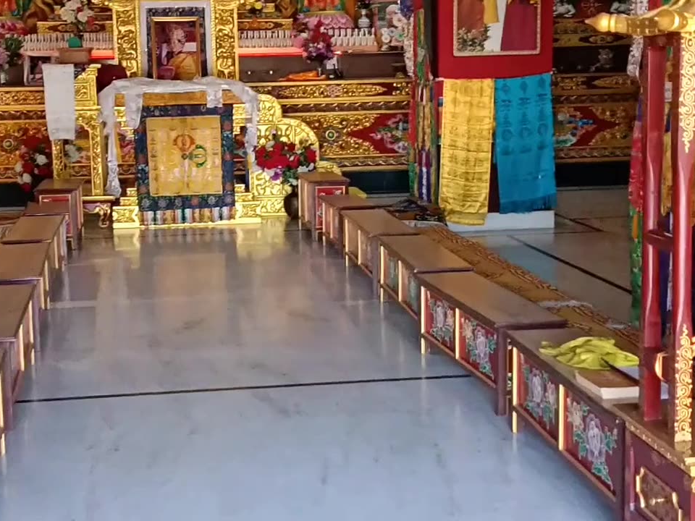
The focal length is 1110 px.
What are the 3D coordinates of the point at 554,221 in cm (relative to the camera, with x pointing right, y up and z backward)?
(155, 29, -834)

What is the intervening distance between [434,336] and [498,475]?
1.32 m

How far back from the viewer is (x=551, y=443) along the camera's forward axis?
3.25 m

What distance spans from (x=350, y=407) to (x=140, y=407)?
76 centimetres

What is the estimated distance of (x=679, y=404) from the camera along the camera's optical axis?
2597 millimetres

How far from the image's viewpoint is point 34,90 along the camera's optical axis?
31.7 feet

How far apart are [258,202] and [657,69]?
19.8ft

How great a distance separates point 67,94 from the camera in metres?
8.44

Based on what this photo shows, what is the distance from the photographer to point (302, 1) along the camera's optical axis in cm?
1074

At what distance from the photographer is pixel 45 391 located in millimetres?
4198

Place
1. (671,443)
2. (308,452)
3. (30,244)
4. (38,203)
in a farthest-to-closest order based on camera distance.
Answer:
(38,203) → (30,244) → (308,452) → (671,443)

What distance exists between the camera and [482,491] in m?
3.17

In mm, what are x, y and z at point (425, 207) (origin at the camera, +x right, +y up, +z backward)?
(572, 391, -8177)

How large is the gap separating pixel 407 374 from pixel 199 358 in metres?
0.90

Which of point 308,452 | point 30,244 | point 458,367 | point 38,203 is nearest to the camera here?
point 308,452

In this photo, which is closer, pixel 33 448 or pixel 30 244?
pixel 33 448

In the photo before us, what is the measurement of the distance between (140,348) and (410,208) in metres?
3.71

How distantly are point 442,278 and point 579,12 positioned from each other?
6.96 meters

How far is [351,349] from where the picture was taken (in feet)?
15.8

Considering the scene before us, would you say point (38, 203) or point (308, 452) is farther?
point (38, 203)

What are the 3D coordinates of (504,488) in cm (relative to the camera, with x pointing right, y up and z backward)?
(45, -65, -319)

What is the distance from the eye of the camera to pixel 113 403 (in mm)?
4042
